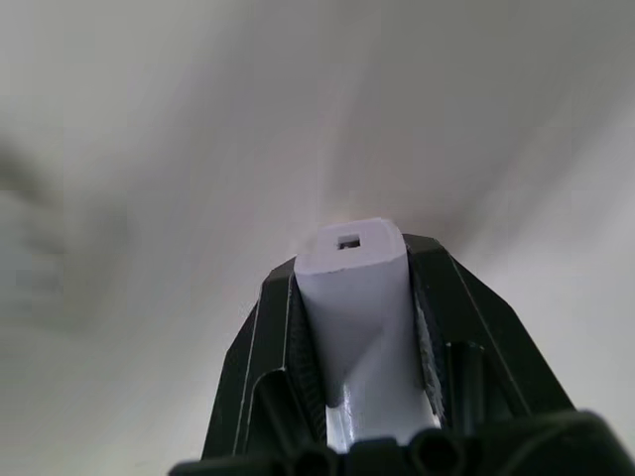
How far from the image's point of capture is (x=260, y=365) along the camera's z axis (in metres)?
0.062

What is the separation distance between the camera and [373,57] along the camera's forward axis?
90mm

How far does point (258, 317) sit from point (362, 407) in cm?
2.8

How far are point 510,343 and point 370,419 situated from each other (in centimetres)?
3.2

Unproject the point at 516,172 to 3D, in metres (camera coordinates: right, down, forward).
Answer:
(0.051, -0.017, 0.098)

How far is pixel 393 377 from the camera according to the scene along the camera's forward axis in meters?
0.076

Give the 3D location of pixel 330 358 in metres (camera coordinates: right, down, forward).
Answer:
(0.004, 0.023, 0.076)

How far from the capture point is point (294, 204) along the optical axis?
105 mm

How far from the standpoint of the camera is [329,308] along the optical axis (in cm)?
7.3

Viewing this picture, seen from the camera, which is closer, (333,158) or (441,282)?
(441,282)

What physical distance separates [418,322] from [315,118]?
54 mm

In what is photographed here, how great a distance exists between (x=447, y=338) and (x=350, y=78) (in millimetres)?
63

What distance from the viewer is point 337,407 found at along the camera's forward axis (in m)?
0.078

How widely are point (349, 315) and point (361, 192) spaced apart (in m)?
0.040

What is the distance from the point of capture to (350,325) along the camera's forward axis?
0.073 metres

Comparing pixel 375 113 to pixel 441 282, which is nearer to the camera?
pixel 441 282

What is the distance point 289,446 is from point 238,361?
16 millimetres

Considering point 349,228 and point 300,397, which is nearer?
point 300,397

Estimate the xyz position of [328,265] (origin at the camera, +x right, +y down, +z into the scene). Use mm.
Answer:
(3, 5, 73)

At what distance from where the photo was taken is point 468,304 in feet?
0.210

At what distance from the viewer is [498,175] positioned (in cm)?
9.9
